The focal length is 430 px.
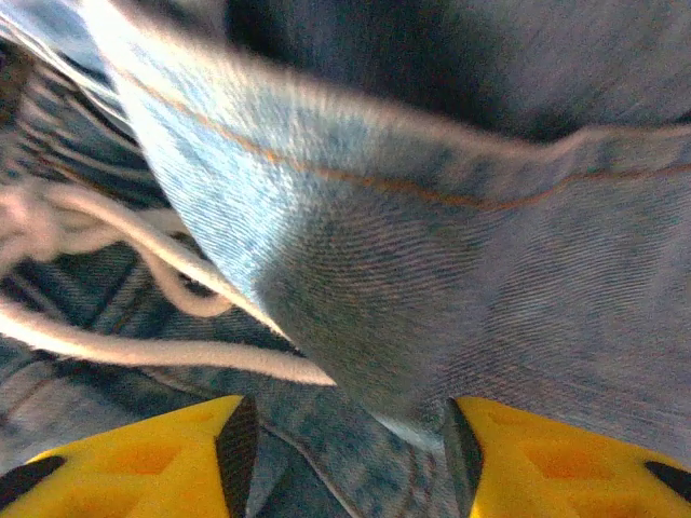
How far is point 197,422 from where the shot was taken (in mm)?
76

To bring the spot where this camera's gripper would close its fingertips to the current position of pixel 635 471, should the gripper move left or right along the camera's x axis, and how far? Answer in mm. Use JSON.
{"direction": "right", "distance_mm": 40}

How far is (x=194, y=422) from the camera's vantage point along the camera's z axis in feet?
0.248

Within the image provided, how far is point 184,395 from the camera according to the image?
134 mm

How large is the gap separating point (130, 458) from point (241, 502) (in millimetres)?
27

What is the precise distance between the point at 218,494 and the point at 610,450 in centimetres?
6.4

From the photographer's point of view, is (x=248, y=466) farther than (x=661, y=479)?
Yes

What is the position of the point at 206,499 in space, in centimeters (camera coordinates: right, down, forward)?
(-2.1, 3.7, 6.5)

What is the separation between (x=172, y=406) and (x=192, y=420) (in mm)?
65

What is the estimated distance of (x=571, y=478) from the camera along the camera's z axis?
5.8 centimetres

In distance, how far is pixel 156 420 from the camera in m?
0.076

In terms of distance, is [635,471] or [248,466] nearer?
[635,471]

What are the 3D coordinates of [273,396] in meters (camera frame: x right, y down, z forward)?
(-0.024, 0.047, 0.143)

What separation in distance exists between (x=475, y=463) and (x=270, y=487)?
9.2cm

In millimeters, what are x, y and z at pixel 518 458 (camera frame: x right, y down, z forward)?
(26, 30, 64)

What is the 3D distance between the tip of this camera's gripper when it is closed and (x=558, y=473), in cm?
4.6

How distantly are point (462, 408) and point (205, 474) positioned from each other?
0.161 ft

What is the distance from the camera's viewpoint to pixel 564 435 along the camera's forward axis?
0.072m

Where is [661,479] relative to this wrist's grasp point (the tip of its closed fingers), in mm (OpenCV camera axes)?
(42, 0, -38)

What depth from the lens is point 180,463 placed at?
62 mm

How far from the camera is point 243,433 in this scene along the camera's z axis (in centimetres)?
8.5

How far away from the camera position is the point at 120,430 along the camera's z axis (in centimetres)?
7.2

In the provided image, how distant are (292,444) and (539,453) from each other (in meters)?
0.095
